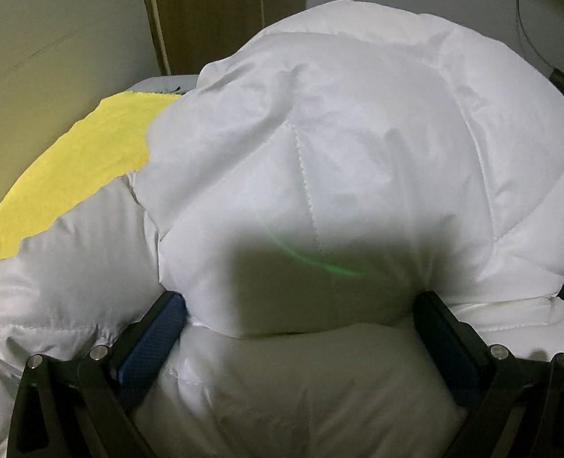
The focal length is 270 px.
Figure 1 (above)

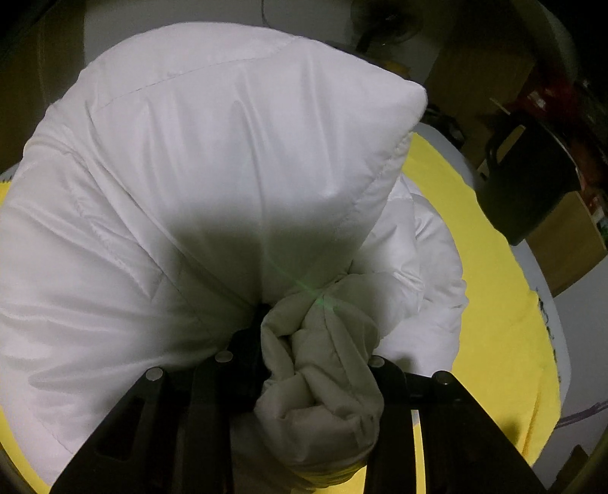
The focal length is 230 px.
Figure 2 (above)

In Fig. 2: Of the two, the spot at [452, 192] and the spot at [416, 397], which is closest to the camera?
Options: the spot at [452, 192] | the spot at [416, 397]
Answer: the spot at [416, 397]
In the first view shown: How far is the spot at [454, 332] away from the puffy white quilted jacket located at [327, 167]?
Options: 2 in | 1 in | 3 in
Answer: 3 in
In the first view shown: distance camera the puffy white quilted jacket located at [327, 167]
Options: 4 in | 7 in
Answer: 4 in
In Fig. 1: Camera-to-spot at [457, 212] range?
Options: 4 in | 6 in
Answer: 4 in
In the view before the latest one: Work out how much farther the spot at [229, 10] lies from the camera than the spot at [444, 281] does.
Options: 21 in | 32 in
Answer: 21 in
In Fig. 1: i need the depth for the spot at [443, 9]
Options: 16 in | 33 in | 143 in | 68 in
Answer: 33 in
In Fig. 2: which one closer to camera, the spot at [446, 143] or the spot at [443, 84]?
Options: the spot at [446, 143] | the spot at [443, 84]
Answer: the spot at [446, 143]
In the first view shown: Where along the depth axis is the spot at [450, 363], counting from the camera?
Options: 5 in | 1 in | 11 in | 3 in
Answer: 3 in
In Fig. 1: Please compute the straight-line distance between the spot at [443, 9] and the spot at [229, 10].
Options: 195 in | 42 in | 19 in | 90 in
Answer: 42 in
